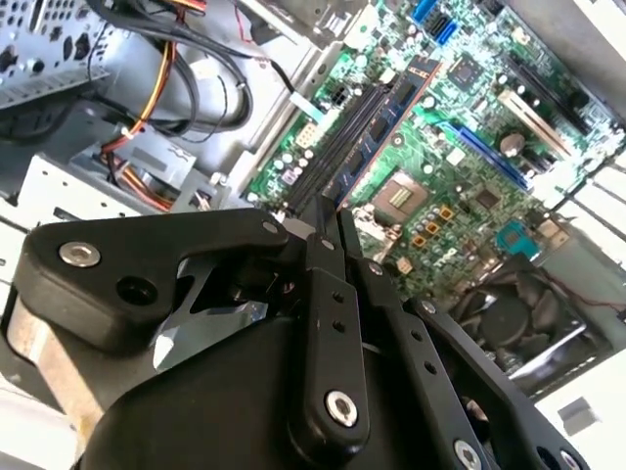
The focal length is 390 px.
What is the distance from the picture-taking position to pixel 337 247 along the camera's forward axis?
0.12 m

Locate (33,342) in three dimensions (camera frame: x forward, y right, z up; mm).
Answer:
(68, -49, -19)

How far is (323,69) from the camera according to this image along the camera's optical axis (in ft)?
1.02

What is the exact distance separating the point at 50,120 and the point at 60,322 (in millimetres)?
223

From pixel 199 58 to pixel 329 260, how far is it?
0.846 feet

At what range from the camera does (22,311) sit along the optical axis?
0.220 feet

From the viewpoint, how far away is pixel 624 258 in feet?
0.94

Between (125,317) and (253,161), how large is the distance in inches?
11.64

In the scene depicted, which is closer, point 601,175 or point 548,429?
point 548,429

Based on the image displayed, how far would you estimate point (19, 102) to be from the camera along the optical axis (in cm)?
21.2

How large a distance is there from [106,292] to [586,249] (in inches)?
14.28

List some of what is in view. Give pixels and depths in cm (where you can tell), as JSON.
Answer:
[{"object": "ram", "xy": [396, 109]}, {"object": "motherboard", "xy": [460, 147], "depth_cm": 33.4}]

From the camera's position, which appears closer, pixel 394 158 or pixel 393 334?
pixel 393 334

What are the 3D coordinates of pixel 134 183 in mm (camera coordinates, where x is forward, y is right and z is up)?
(335, -154, 44)

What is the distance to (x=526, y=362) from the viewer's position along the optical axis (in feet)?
0.89

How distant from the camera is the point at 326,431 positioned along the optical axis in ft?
0.19

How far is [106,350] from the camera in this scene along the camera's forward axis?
65 mm

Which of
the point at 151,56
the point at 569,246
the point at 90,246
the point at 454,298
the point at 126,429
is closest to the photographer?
the point at 126,429
